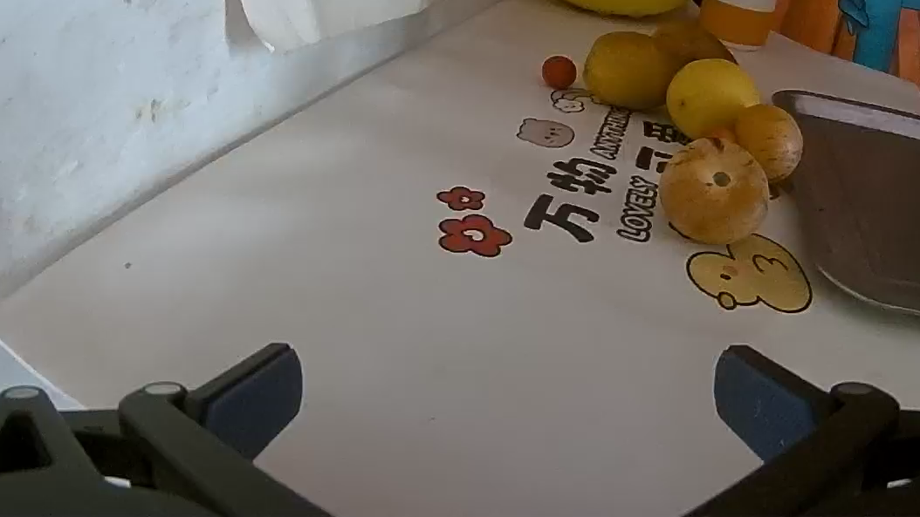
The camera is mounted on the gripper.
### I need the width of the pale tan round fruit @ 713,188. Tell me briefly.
Somewhere near 2 inches.

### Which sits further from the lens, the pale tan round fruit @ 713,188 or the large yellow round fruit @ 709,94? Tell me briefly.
The large yellow round fruit, I'd say.

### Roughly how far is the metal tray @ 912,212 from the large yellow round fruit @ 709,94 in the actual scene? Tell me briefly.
Approximately 6 inches.

